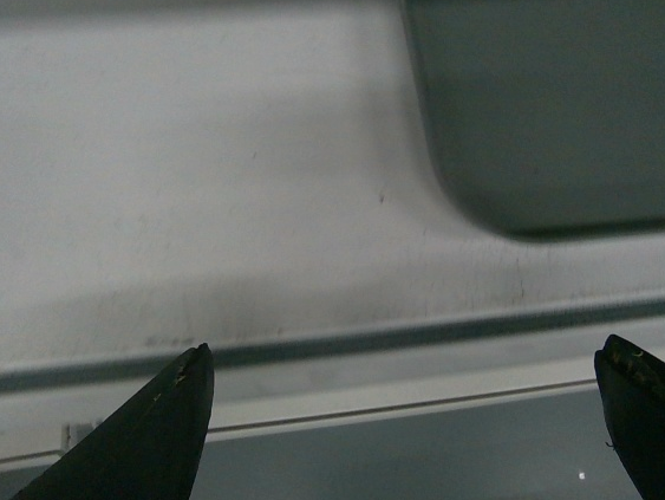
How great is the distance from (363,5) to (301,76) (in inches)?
1.53

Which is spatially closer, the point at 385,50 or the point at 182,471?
the point at 182,471

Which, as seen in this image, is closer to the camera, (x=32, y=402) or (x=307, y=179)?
(x=32, y=402)

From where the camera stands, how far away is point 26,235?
15.6cm

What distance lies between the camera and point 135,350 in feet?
0.461

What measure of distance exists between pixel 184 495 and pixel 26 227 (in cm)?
10.8

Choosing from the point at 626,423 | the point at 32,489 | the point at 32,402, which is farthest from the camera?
the point at 32,402

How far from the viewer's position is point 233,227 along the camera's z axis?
15.6 centimetres

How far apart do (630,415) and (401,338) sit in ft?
0.227

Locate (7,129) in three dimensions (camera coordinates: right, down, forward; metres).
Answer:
(-0.108, -0.040, 0.166)

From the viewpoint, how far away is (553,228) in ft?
0.493

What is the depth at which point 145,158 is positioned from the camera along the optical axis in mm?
164

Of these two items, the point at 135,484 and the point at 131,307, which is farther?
the point at 131,307

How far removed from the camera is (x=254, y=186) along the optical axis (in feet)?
0.527

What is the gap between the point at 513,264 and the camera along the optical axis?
0.154 m

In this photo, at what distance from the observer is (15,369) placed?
144 millimetres

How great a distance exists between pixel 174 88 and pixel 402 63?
8.1 cm

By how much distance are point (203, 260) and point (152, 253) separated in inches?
0.64

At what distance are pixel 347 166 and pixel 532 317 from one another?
0.254 ft

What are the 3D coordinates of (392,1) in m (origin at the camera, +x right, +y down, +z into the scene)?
(0.023, -0.094, 0.180)

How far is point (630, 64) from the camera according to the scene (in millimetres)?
176

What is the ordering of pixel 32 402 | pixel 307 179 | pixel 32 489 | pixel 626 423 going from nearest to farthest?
pixel 32 489
pixel 626 423
pixel 32 402
pixel 307 179

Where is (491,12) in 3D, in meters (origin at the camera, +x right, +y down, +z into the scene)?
(0.061, -0.091, 0.178)
